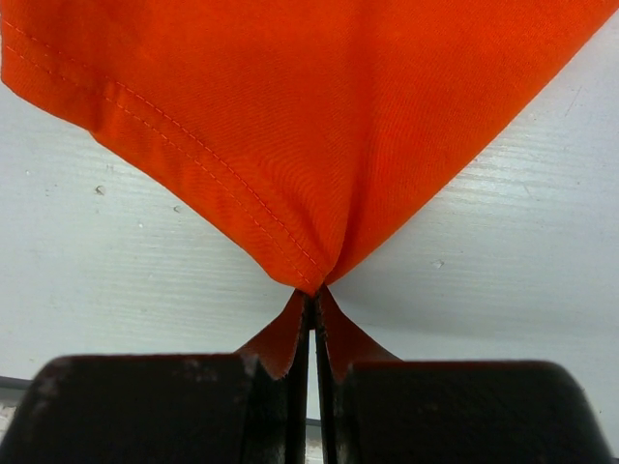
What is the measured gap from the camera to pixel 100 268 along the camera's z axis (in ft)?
0.541

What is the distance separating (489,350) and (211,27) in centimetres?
15.9

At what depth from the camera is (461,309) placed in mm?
153

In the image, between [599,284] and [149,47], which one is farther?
[599,284]

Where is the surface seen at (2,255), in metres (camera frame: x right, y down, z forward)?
(-0.141, 0.008, 0.168)

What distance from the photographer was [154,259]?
0.159 metres

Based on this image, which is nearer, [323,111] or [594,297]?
[323,111]

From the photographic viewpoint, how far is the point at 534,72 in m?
0.109

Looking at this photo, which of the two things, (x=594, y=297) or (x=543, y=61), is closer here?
(x=543, y=61)

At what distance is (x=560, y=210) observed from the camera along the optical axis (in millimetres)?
131

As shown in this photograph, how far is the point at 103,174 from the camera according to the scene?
0.475 feet

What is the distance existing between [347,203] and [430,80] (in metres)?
0.046

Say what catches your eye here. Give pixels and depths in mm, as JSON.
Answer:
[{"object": "shirt", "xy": [309, 126], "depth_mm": 123}]

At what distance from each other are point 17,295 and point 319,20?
18.2cm

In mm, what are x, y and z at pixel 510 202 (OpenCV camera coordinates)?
(67, -12, 131)

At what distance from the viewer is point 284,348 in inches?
3.32

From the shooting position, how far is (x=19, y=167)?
0.148 meters

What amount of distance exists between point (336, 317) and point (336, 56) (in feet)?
0.253
